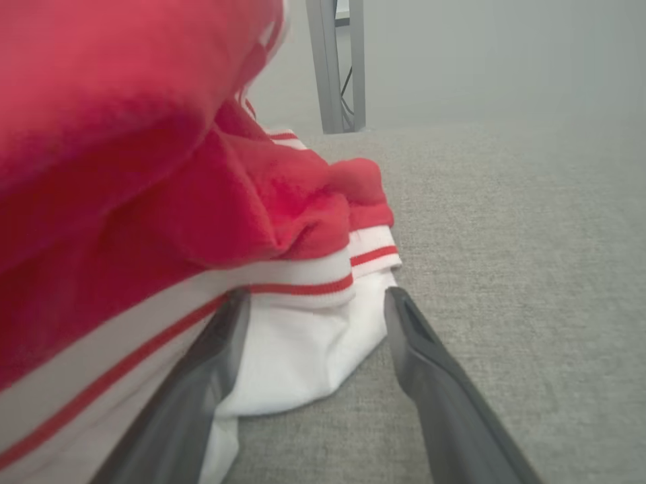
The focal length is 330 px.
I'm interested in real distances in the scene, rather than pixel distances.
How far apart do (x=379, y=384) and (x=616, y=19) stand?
1.872 ft

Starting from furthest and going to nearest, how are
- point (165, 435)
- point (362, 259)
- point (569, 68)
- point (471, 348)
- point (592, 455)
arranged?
point (569, 68) > point (362, 259) > point (471, 348) > point (592, 455) > point (165, 435)

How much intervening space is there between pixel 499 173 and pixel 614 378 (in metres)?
0.120

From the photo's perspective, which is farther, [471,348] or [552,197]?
[552,197]

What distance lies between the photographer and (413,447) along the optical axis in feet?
0.281

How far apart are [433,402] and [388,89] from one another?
519mm

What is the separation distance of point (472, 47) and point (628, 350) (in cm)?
47.8

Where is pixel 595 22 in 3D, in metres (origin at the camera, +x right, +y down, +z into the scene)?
(0.340, -0.275, 0.428)

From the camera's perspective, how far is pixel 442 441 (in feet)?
0.207

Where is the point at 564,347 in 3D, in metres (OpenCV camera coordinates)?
(0.077, 0.033, 0.104)

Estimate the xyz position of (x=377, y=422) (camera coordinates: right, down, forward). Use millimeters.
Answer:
(15, 52, 92)

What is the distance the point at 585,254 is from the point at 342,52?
1.481ft

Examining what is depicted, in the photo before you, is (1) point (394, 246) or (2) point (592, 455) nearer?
(2) point (592, 455)

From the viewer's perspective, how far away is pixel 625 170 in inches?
7.07

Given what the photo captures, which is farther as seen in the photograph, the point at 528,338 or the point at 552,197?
the point at 552,197

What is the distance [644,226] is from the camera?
14.3 cm

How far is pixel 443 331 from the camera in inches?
4.42

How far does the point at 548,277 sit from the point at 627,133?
16.2cm

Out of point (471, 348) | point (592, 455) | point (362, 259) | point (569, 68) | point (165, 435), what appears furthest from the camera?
point (569, 68)

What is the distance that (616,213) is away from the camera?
152 mm

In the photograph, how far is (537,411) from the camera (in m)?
0.090

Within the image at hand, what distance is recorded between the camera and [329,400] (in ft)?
0.321

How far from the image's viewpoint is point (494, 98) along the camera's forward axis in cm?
50.3
